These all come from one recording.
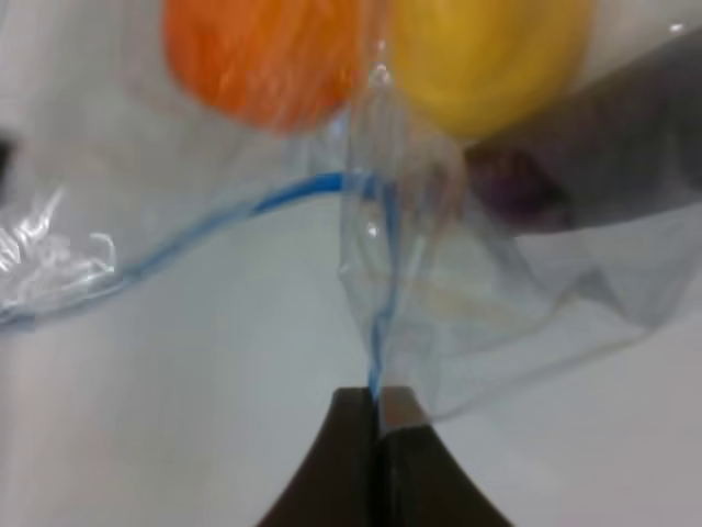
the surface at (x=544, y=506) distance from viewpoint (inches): 7.4
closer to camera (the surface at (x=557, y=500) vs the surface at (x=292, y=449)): surface at (x=557, y=500)
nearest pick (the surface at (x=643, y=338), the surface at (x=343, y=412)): surface at (x=343, y=412)
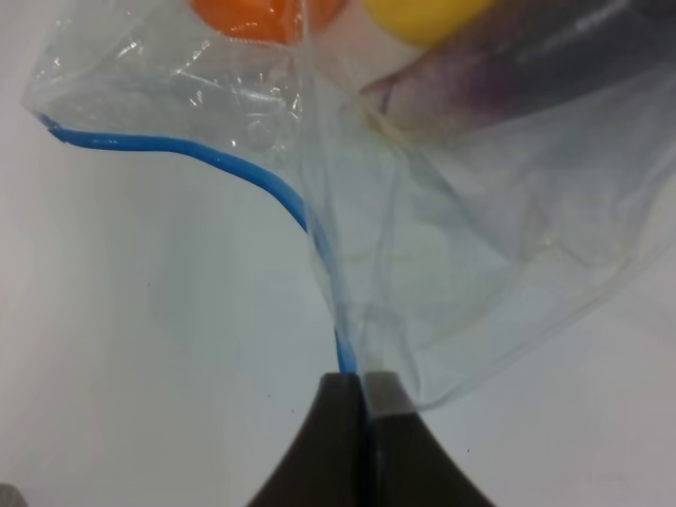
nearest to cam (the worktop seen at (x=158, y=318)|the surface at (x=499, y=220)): surface at (x=499, y=220)
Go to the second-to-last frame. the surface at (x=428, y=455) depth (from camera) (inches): 3.6
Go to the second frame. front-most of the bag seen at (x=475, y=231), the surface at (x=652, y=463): surface at (x=652, y=463)
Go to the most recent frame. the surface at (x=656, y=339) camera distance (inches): 6.5
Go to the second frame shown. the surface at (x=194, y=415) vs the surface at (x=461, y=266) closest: surface at (x=461, y=266)
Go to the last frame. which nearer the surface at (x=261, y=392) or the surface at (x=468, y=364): surface at (x=468, y=364)
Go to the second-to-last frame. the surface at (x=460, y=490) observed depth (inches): 3.3
